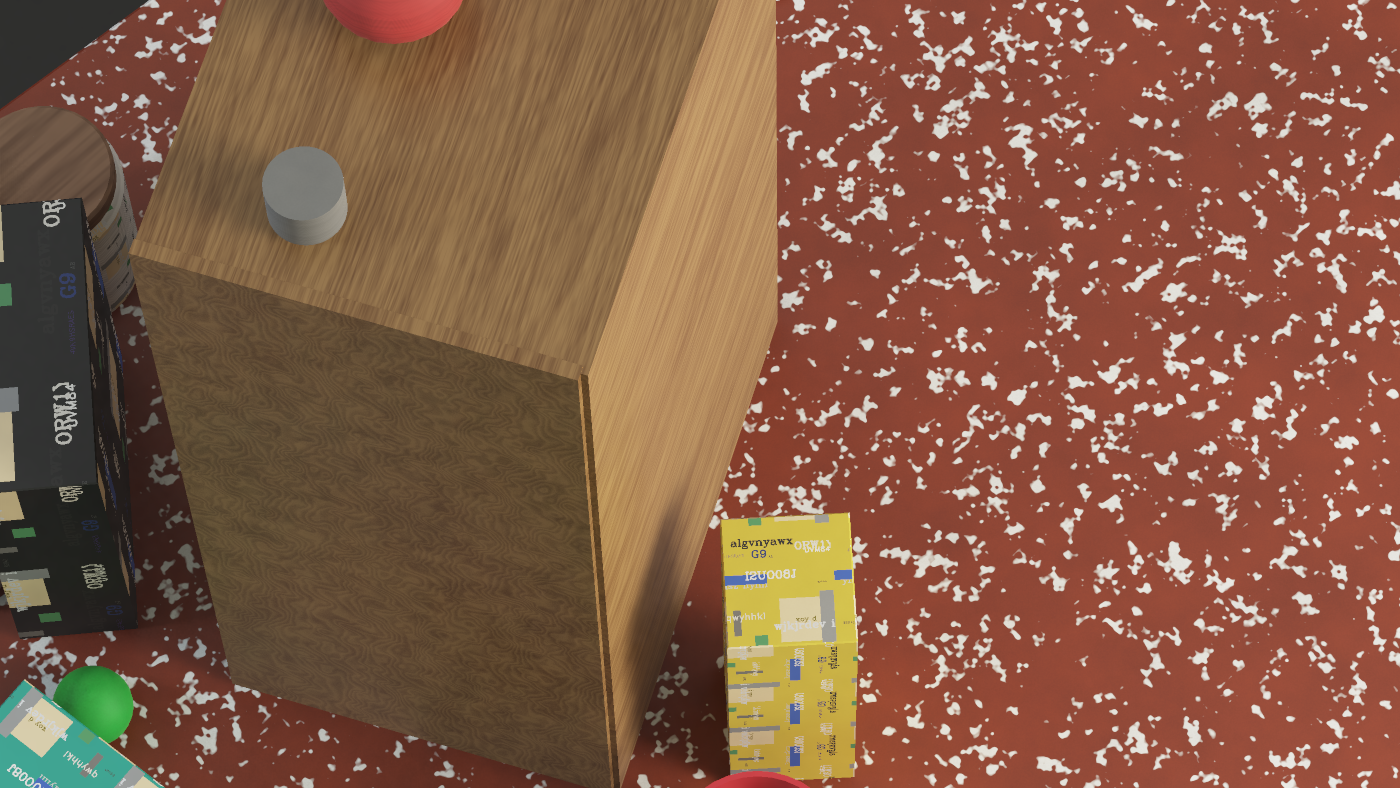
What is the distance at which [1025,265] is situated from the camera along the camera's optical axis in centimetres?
337.1

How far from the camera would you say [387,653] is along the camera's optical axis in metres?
3.159

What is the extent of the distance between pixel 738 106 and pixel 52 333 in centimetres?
40.0

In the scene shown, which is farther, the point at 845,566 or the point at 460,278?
the point at 845,566

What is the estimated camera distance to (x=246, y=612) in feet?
10.396

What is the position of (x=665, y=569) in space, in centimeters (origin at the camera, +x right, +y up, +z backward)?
(-1.8, -9.1, -318.7)

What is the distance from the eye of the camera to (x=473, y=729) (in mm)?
3227

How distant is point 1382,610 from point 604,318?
2.266 feet

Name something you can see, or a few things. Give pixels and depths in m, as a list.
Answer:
- cylinder (304,195): 2.748 m
- ball (97,700): 3.235 m

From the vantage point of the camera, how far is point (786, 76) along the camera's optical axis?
341.8cm

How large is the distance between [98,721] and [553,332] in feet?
1.910

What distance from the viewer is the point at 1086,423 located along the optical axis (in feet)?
10.938

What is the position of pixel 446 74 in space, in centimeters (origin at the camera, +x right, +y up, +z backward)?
(-11.5, 14.6, -280.1)

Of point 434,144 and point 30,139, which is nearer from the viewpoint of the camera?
point 434,144

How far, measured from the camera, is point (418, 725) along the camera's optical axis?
324.9 centimetres

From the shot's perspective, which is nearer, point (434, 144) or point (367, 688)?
point (434, 144)

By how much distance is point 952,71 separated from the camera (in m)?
3.418

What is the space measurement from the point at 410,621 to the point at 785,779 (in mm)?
212
